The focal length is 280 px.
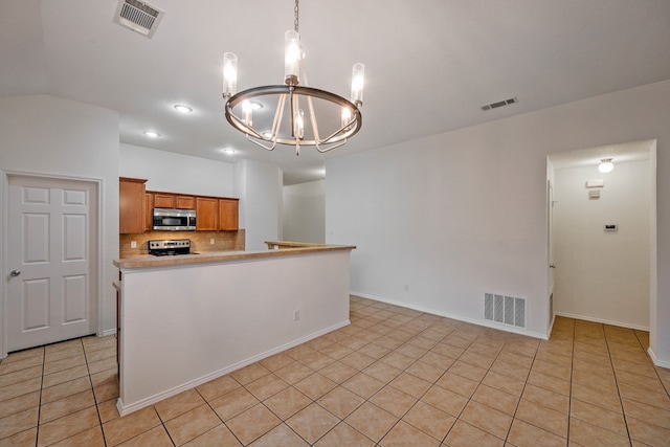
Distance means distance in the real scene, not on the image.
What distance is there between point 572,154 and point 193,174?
21.5ft

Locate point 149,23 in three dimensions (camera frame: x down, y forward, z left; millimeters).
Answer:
(-1511, 2082, 1404)

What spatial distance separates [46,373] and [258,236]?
4.09 m

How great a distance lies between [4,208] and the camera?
3.04 metres

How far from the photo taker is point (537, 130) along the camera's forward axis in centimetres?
357

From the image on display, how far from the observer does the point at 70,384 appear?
2488 mm

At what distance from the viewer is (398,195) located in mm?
5023

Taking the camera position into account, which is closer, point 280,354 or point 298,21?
point 298,21

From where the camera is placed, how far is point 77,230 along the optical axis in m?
3.53

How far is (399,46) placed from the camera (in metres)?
2.32

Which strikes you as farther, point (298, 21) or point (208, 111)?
point (208, 111)

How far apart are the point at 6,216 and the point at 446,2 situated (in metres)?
4.80

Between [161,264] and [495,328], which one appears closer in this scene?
[161,264]

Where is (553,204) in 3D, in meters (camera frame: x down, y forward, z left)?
(-0.29, 4.21, -3.34)

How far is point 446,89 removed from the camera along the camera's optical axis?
3053 millimetres

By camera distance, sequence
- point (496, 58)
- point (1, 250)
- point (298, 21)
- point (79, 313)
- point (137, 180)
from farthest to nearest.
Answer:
point (137, 180) → point (79, 313) → point (1, 250) → point (496, 58) → point (298, 21)

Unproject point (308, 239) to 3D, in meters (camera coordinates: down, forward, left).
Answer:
(0.53, 9.30, 0.90)

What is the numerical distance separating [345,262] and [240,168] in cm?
383

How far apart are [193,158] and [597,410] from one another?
22.9 feet

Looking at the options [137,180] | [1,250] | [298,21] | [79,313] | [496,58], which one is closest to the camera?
[298,21]

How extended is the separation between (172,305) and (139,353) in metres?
0.41

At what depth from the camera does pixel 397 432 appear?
1.93 meters

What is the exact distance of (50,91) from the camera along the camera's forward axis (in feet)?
10.3
